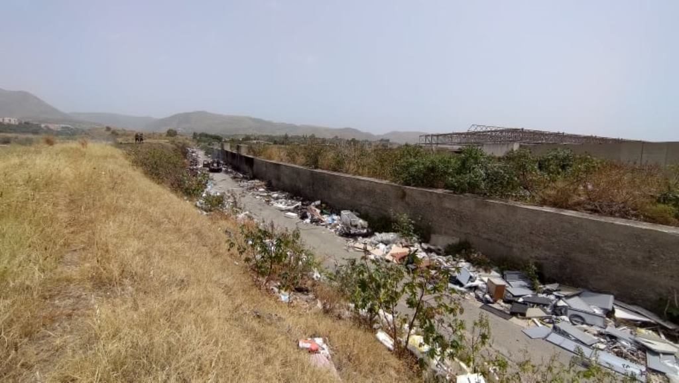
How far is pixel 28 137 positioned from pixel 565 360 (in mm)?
25358

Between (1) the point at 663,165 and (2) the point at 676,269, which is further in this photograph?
(1) the point at 663,165

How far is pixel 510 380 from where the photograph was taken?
2436 millimetres

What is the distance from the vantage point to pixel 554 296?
15.0 feet

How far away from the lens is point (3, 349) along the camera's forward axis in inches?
66.8

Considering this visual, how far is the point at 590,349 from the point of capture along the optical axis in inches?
141

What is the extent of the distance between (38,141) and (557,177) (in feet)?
69.8

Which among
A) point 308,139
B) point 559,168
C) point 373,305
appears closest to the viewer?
point 373,305

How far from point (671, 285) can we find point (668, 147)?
7873 mm

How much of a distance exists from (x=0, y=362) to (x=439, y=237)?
6.32 m

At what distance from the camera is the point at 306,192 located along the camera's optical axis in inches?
452

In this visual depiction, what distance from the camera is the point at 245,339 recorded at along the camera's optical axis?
220 cm

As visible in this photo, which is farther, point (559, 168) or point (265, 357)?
point (559, 168)

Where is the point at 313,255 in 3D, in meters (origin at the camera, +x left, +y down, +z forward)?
(0.44, 1.07, 5.20)

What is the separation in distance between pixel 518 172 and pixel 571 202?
1308 millimetres

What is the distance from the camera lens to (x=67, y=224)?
3678 millimetres

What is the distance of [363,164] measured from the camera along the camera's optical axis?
379 inches

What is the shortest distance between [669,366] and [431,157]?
5085 mm

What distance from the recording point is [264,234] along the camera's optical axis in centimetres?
434

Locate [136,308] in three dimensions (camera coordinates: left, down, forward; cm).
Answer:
(147, 85, 225)

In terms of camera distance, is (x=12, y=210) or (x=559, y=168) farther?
(x=559, y=168)

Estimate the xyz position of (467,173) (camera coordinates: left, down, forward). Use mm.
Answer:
(-2636, -368, 6367)

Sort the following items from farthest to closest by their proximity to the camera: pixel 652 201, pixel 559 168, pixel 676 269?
pixel 559 168, pixel 652 201, pixel 676 269
